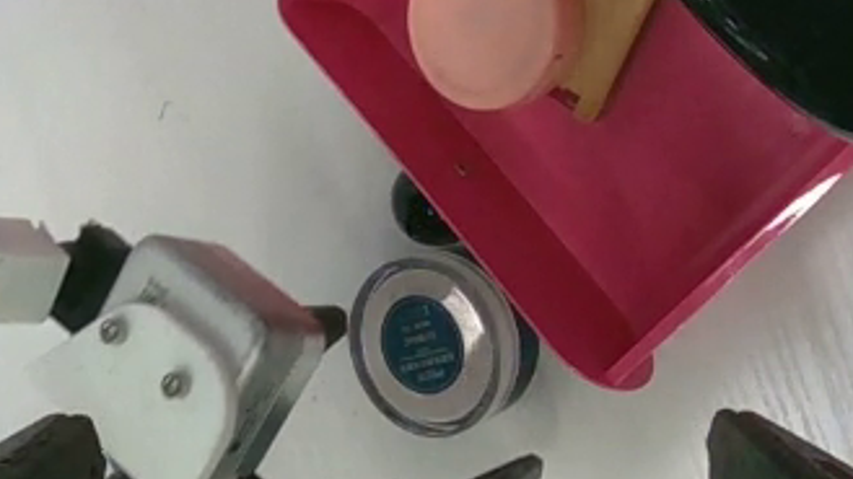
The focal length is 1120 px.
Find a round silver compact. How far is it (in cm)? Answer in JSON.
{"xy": [447, 348], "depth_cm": 37.6}
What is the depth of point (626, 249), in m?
0.353
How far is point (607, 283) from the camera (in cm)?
35.8
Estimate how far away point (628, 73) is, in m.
0.340
